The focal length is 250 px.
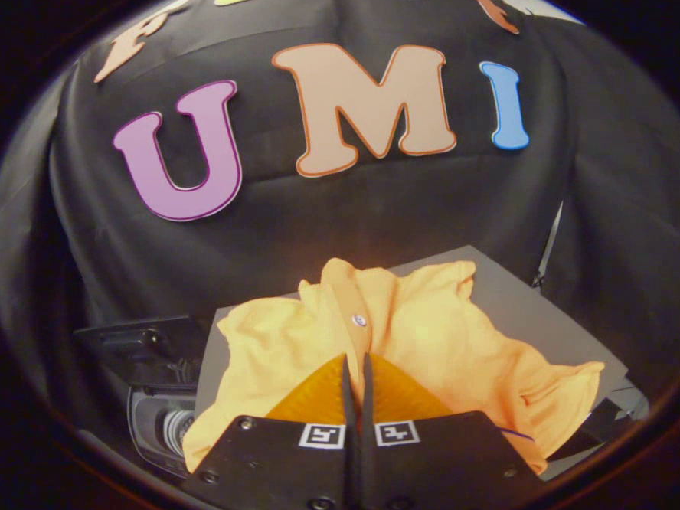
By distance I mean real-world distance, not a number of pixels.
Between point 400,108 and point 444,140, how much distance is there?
0.384 feet

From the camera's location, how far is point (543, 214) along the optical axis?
567 millimetres

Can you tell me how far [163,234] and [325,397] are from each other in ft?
1.789

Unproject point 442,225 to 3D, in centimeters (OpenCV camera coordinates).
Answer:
(23.4, -7.9, 53.9)

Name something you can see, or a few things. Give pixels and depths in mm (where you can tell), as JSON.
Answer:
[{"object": "small washing machine", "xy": [159, 423]}, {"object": "orange button-front shirt", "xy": [432, 338]}, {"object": "grey board", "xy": [524, 300], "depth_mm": 209}]

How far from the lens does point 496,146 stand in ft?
1.418

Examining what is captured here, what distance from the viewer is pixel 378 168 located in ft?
1.445

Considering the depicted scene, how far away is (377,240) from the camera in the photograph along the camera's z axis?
0.541 m

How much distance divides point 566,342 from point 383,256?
1.468ft

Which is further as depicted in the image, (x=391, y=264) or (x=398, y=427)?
(x=391, y=264)

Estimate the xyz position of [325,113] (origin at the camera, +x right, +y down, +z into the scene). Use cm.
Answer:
(-2.9, -27.0, 35.6)

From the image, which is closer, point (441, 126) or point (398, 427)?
point (398, 427)

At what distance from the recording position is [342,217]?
0.499 m

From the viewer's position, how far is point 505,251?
2.029ft

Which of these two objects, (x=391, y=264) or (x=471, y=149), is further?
(x=391, y=264)

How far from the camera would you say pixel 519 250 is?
0.629 metres

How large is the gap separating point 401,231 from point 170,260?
53.9 centimetres

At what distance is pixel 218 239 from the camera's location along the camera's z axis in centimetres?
48.7
